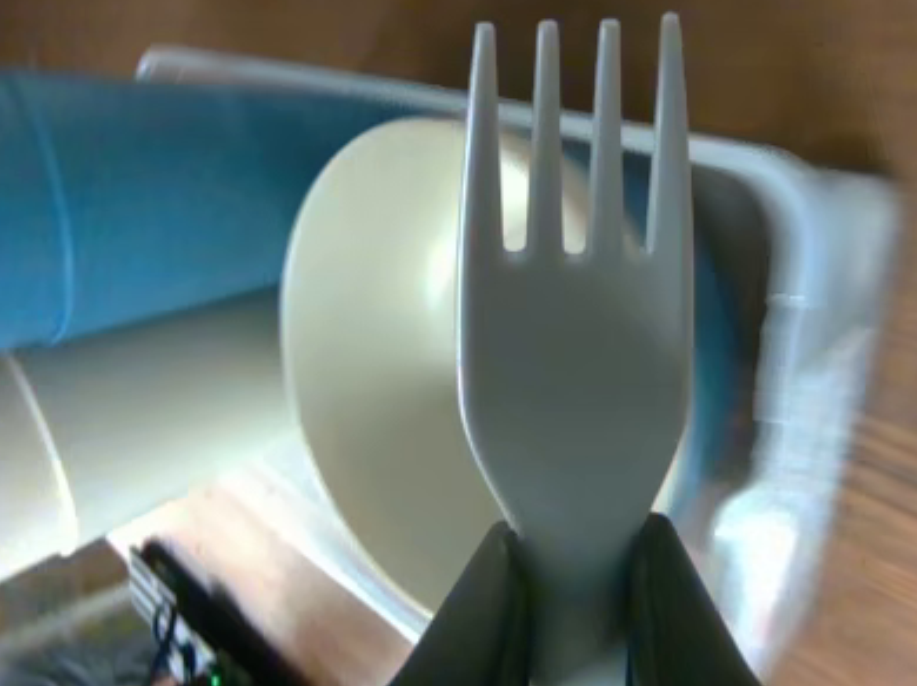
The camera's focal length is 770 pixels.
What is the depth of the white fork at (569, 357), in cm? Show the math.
Actual size ≈ 2.7 cm
Endpoints: (459, 357), (690, 357)
Apparent size = 690 - 459 = 231 px
Depth = focal length * actual size / apparent size = 770 * 2.7 / 231 = 9.0 cm
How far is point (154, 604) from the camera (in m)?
0.659
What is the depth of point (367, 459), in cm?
29.6
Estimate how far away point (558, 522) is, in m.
0.086
